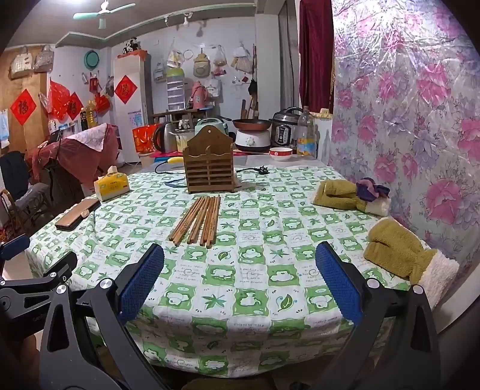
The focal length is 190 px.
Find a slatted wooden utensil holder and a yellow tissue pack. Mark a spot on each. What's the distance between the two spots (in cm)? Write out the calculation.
Slatted wooden utensil holder: pixel (209, 152), depth ≈ 52.1 cm
Yellow tissue pack: pixel (112, 184), depth ≈ 51.5 cm
Offset in the image plane ≈ 35.3 cm
Depth offset = 52.1 - 51.5 = 0.6 cm
Distance = sqrt(offset in the image plane^2 + depth offset^2) = sqrt(35.3^2 + 0.6^2) = 35.3 cm
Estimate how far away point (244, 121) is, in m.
1.21
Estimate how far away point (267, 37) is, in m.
1.81
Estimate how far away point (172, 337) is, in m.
0.18
